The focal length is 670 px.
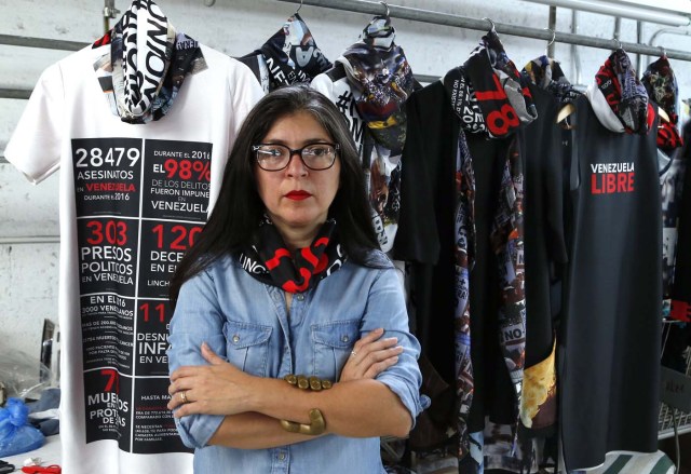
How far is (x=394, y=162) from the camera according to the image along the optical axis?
1.52m

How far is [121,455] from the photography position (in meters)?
1.36

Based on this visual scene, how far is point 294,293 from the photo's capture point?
1.06 meters

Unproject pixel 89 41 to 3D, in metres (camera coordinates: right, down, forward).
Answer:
(-0.72, -0.55, 1.87)

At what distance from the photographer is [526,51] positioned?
2744 mm

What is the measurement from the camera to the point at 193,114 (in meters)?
1.33

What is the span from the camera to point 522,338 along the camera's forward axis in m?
1.67

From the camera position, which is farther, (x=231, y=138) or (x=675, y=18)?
(x=675, y=18)

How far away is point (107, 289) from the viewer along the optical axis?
1362 mm

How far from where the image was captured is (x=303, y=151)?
3.41 ft

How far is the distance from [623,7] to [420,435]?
4.55ft

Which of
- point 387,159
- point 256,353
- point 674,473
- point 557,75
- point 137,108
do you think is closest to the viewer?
point 256,353

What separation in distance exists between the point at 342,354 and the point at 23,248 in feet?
3.92

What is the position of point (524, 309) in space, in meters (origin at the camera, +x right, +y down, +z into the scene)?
(0.45, 0.18, 1.67)

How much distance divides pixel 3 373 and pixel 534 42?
227cm

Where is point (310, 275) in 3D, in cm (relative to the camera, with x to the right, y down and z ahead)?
(-6, 6, 105)

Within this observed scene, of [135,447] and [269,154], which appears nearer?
[269,154]

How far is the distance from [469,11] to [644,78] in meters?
0.71

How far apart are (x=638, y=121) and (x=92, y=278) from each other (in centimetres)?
145

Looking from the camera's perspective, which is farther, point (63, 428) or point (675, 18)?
point (675, 18)

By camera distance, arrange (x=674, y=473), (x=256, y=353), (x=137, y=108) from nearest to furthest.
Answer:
(x=256, y=353) → (x=137, y=108) → (x=674, y=473)

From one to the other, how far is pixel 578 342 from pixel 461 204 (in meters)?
0.57

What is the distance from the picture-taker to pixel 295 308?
3.50ft
